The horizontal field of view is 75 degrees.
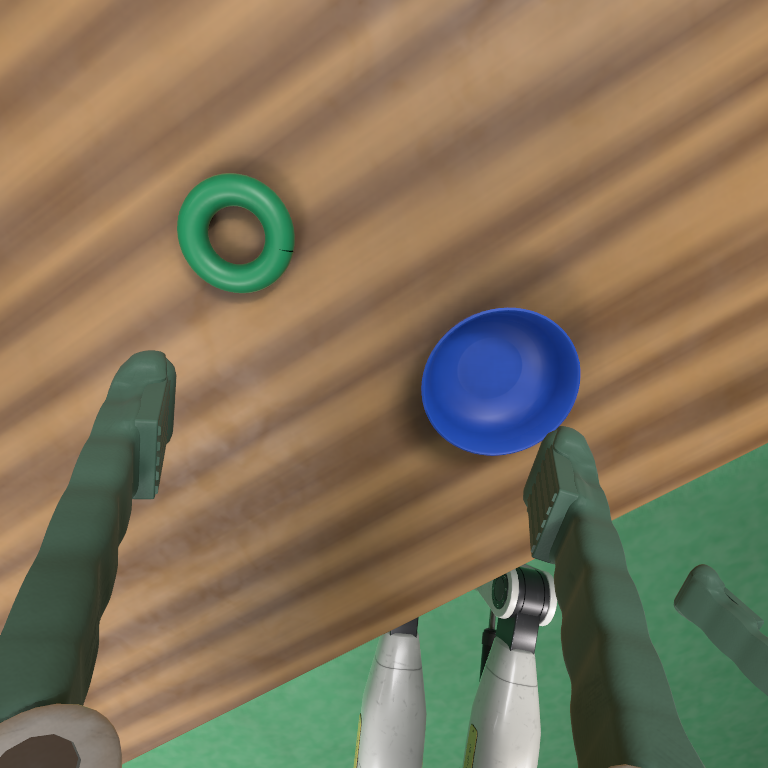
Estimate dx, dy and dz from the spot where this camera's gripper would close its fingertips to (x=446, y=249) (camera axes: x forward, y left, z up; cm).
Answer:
(14.3, -4.8, 10.2)

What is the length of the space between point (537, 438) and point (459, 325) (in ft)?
0.315

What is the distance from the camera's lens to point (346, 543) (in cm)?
40.3

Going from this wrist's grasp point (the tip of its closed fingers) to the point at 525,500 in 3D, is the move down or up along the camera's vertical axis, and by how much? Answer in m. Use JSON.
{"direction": "down", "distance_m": 0.025}

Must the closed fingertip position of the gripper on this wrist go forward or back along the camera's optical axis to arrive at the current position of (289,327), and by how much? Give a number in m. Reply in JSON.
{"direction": "forward", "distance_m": 0.159}

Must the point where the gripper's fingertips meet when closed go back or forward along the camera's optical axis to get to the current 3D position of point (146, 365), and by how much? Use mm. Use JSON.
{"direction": "back", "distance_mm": 25}

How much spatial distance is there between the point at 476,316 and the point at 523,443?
0.314ft

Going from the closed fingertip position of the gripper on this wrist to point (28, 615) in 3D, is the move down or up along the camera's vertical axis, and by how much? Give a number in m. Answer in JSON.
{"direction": "down", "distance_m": 0.019}

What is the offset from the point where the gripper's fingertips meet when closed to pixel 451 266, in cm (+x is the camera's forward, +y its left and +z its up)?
(14.7, -5.2, 9.2)

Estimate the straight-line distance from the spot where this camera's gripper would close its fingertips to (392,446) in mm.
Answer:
198

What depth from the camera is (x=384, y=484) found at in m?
0.383

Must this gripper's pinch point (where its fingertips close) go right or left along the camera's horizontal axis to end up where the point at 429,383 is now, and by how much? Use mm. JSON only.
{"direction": "right", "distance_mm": 38}

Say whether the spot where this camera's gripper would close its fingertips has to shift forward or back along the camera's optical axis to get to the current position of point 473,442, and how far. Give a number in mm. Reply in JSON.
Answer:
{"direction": "forward", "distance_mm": 160}

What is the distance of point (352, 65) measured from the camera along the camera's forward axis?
0.279 meters

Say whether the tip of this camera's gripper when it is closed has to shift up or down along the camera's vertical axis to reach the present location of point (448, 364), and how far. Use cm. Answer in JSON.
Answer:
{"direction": "up", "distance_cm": 2.9}

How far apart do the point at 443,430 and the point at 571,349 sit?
0.308 ft

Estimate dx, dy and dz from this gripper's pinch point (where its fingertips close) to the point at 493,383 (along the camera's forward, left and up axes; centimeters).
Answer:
(17.1, -8.4, 1.7)

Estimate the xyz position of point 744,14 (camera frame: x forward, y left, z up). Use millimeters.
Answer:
(276, -199, 204)

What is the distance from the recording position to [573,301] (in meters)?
0.334

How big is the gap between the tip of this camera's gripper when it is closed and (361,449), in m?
0.198
